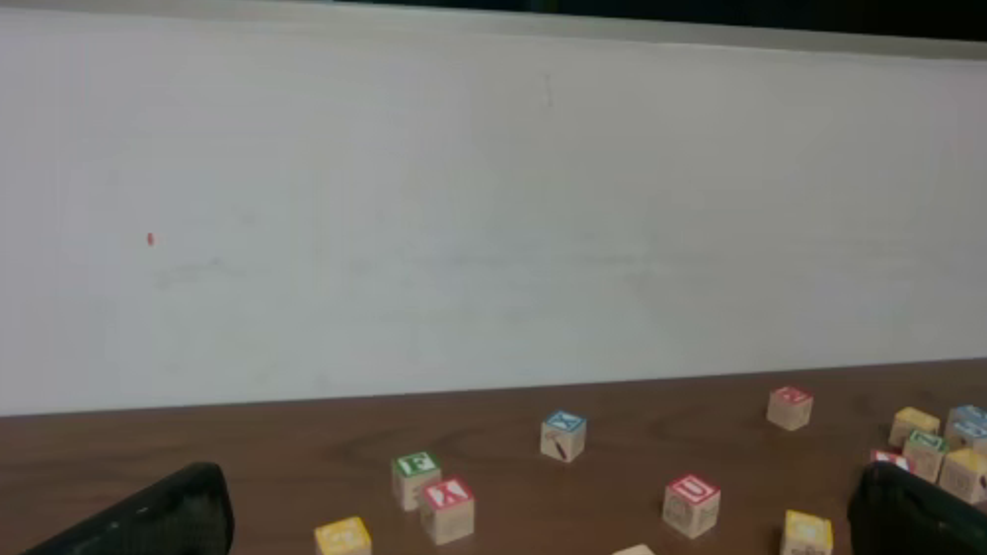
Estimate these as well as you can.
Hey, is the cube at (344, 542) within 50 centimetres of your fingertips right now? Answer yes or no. yes
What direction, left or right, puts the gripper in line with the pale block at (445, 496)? left
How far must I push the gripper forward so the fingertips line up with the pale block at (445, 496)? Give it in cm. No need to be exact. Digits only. 27
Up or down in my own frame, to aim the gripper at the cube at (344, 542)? down
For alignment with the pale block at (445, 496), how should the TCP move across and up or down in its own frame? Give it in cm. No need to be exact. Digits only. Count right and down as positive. (-7, 27)
